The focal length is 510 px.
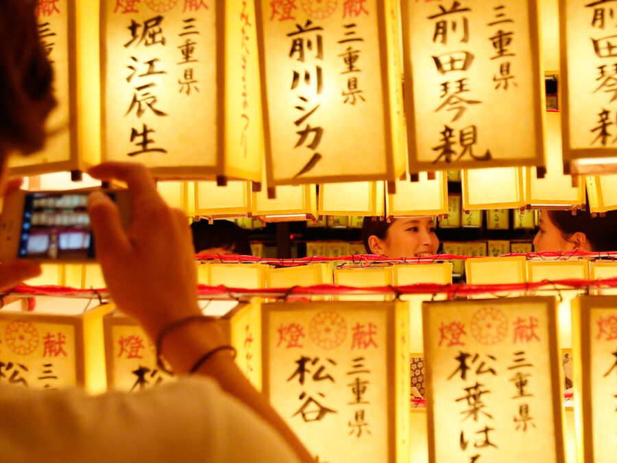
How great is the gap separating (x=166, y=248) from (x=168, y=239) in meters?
0.02

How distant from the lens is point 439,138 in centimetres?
169

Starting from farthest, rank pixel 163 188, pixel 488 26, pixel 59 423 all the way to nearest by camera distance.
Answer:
pixel 163 188
pixel 488 26
pixel 59 423

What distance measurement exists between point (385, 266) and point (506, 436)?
1948 mm

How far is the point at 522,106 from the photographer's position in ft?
5.41

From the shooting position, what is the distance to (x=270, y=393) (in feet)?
5.68

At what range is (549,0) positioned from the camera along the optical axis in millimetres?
2167

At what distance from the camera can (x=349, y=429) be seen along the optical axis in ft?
5.54

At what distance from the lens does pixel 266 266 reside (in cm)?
323

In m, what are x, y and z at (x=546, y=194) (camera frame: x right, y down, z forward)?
(1.36, -0.21, 2.94)

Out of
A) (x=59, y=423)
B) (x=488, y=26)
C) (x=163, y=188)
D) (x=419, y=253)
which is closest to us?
(x=59, y=423)

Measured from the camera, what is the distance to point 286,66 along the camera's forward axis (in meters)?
1.75

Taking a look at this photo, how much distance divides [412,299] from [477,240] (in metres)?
5.48

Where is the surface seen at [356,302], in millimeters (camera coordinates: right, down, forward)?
(162, 238, 1711)

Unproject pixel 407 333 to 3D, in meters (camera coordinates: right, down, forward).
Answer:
(0.37, 0.38, 1.89)

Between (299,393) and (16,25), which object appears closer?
(16,25)

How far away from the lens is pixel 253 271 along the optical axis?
3.25 meters

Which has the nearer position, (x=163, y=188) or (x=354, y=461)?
(x=354, y=461)

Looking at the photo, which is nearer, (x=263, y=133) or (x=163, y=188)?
(x=263, y=133)

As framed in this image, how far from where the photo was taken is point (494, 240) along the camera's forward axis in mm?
7801

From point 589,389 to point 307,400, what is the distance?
3.06 feet

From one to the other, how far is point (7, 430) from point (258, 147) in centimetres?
155

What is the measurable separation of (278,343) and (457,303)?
0.62 meters
